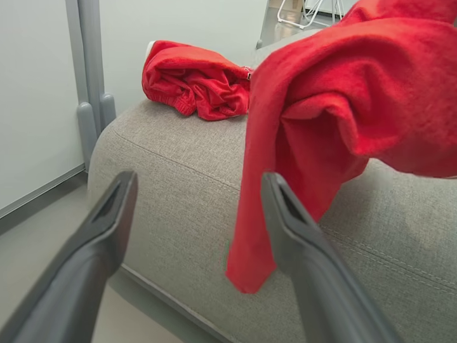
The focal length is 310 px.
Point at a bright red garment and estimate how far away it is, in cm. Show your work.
Location: (193, 81)
Endpoints: (189, 115), (204, 50)
Size in pixels = sqrt((204 - 189)^2 + (115 - 50)^2) = 67 px
True size: about 8.8 cm
Depth = focal length * true size / size in pixels = 310 * 8.8 / 67 = 40.7 cm
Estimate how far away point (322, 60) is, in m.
0.18
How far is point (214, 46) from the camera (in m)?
1.13
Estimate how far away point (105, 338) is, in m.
0.51
